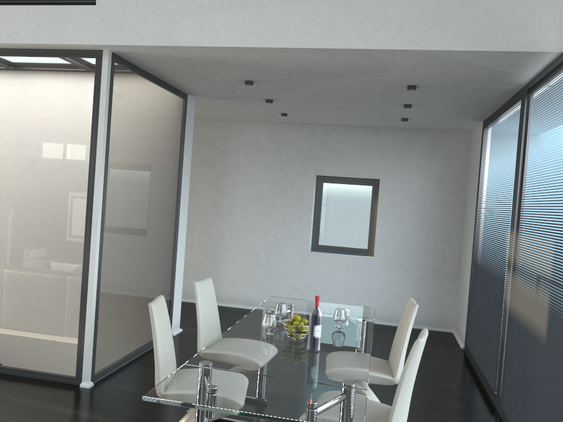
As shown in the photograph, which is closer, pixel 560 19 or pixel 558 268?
pixel 558 268

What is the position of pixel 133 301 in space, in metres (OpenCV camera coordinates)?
(-1.39, 0.85, 5.16)

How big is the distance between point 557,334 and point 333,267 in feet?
15.1

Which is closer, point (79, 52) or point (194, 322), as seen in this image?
point (79, 52)

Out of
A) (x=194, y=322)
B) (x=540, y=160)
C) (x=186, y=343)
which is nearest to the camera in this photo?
(x=540, y=160)

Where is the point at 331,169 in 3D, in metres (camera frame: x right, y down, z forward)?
(0.70, -0.58, 7.81)

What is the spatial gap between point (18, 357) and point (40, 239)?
39.6 inches

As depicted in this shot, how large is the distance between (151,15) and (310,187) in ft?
13.5

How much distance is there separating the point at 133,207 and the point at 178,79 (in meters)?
1.33

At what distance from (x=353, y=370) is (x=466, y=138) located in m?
5.29

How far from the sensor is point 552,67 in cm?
385

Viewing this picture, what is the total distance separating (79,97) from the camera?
443 centimetres

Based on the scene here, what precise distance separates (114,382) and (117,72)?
257 cm

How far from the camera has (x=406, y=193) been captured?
7623 mm

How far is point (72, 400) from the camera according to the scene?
13.6 feet

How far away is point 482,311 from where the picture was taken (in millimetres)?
5685

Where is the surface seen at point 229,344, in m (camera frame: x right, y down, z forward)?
(-0.31, 0.80, 3.31)

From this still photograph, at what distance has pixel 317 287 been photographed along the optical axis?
786 cm

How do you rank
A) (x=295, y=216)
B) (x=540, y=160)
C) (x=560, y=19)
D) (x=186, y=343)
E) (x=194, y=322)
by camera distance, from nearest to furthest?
(x=560, y=19) → (x=540, y=160) → (x=186, y=343) → (x=194, y=322) → (x=295, y=216)

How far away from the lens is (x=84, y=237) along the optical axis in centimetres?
443

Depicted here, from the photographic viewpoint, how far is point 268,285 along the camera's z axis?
799 centimetres

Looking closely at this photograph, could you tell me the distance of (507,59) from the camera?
3.88m

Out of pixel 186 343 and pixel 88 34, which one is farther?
pixel 186 343
